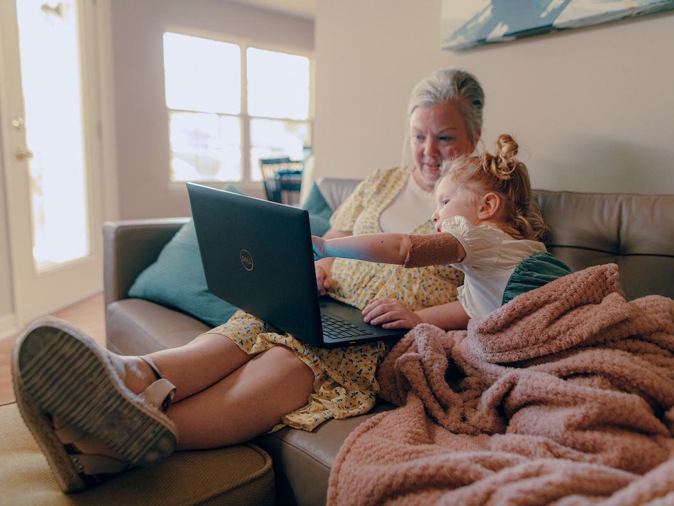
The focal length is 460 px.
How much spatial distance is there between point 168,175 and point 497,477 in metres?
4.48

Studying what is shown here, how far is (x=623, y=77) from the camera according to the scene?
4.18 feet

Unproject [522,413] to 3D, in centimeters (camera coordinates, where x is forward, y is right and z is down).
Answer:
(73, 29, 25)

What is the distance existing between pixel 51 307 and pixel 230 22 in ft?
11.1

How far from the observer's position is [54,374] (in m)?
0.66

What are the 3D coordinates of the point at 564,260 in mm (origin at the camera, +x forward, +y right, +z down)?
(1120, 547, 19)

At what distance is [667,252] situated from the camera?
1.00m

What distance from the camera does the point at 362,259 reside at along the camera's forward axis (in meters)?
0.84

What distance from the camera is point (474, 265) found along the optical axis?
91 cm

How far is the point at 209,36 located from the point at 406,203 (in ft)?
13.7

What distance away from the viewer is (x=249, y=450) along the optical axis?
2.84ft

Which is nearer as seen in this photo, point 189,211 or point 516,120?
point 516,120

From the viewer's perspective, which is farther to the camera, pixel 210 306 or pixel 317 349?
pixel 210 306

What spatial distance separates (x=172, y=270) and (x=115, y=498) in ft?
3.06

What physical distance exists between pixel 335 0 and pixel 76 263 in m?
2.35

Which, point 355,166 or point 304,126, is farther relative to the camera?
point 304,126

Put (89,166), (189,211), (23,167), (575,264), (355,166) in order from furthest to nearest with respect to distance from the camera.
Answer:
(189,211) > (89,166) > (23,167) > (355,166) > (575,264)

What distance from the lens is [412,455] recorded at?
0.69 metres

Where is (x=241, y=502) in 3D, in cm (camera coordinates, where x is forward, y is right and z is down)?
(78, -16, 42)

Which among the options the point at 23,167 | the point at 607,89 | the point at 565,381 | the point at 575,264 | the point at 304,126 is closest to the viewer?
the point at 565,381

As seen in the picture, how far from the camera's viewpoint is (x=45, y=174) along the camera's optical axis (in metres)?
2.83

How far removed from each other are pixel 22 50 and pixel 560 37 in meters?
2.73

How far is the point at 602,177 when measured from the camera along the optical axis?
134 cm
